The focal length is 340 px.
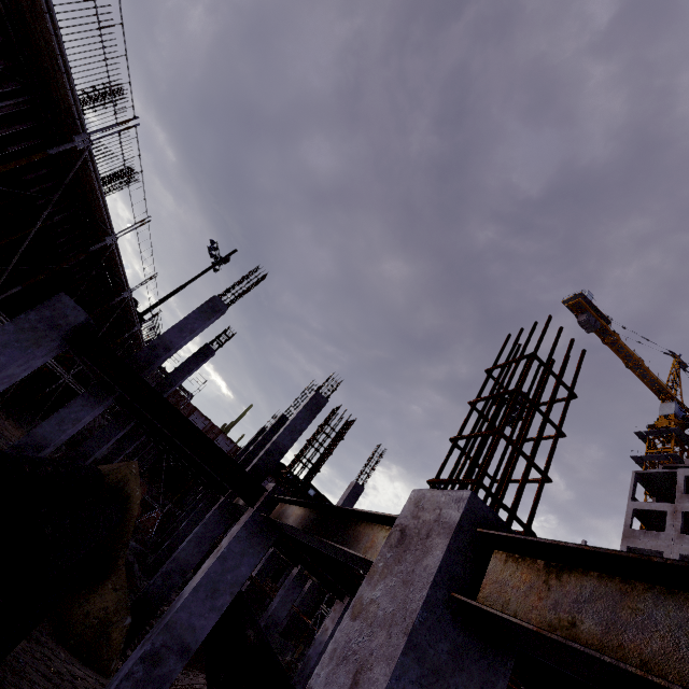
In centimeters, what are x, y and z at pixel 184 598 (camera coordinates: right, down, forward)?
(-244, 387, 526)

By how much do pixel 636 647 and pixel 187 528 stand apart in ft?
51.9

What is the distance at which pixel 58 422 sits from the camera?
9289 mm

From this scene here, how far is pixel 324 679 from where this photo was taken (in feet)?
5.95

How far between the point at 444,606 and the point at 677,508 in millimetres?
44667

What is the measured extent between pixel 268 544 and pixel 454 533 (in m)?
5.06

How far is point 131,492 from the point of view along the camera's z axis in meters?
10.6

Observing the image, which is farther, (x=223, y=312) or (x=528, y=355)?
(x=223, y=312)

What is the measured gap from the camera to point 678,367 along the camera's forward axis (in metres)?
58.1

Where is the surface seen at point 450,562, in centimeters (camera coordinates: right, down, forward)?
(56, 115, 181)

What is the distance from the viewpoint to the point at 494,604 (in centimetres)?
171

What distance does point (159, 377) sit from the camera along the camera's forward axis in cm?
3819

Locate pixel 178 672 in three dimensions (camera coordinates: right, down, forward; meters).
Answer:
(-2.37, 4.68, 4.91)

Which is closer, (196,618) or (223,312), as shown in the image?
(196,618)

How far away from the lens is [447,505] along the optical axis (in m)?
2.09

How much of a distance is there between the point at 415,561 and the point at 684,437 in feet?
219

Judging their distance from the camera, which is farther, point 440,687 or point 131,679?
point 131,679

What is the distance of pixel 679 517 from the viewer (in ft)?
102

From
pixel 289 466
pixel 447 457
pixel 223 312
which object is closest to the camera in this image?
pixel 447 457

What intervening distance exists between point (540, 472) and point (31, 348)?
712 cm

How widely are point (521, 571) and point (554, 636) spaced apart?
47 cm

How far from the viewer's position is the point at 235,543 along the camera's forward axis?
5719mm

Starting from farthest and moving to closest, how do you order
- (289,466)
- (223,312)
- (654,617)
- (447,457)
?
1. (223,312)
2. (289,466)
3. (447,457)
4. (654,617)
